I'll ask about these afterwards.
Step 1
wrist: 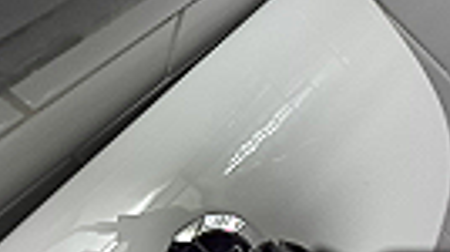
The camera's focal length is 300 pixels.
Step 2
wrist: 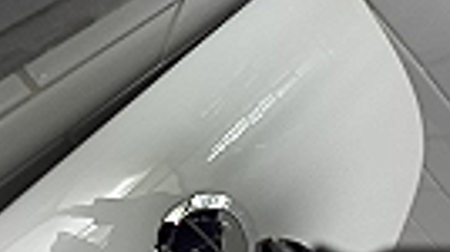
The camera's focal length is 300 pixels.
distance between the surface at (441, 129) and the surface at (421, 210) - 15.6 cm.
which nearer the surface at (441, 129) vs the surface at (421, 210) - The surface at (441, 129).
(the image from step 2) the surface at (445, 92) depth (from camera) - 30.0 cm.
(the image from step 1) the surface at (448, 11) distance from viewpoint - 25.7 cm.
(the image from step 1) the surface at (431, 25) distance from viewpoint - 27.2 cm.
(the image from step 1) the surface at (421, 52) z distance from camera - 29.2 cm.
